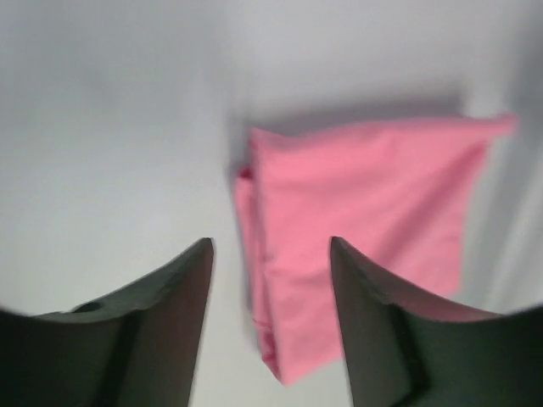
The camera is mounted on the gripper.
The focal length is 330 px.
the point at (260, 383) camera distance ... 34 cm.
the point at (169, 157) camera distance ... 22 cm.
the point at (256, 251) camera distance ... 26 cm.
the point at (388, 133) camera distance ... 27 cm.
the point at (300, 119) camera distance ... 26 cm.
